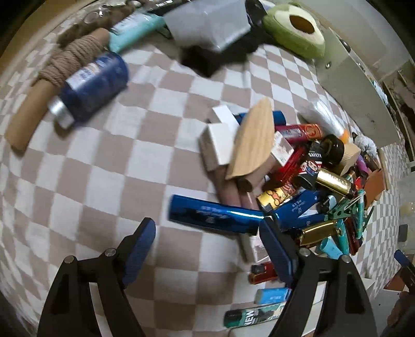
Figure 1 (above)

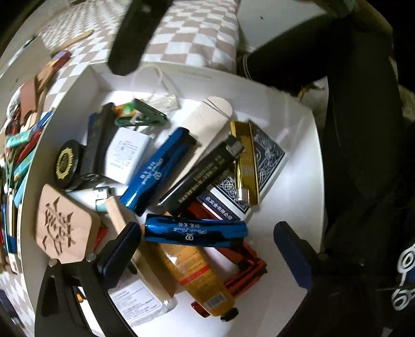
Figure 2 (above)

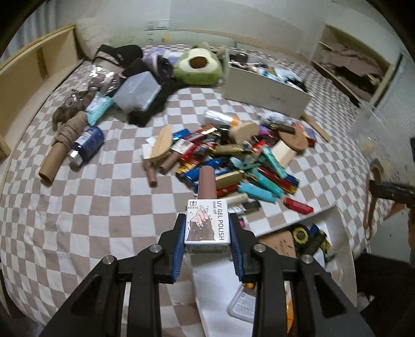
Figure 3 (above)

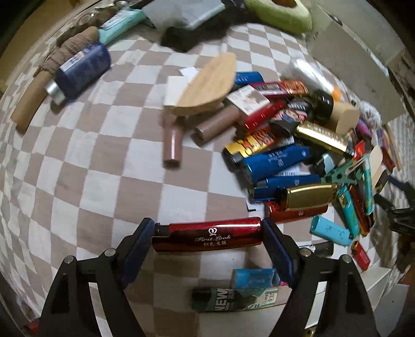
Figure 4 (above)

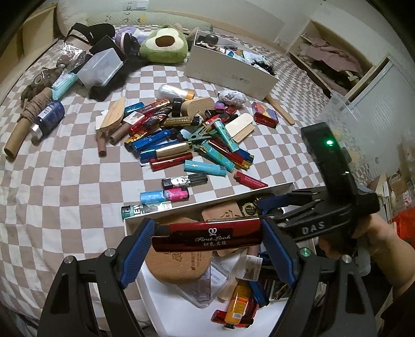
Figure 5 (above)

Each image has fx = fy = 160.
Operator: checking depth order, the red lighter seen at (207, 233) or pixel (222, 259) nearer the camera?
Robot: The red lighter seen at (207, 233)
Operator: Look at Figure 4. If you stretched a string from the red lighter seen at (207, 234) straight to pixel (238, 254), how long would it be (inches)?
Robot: 1.7 inches
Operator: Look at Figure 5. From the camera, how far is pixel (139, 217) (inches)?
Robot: 7.0 inches
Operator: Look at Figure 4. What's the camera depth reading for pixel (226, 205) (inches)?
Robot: 5.3 inches
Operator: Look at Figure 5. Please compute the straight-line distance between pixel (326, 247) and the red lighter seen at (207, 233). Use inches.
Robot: 6.1 inches
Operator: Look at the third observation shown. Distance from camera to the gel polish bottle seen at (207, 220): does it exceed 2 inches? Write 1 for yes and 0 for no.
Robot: 1
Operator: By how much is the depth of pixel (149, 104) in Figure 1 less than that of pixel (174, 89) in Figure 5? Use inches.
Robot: 6.8 inches
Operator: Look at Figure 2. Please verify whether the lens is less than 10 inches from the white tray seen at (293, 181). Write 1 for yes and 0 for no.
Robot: 1
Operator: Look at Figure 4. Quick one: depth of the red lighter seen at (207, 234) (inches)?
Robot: 4.1 inches
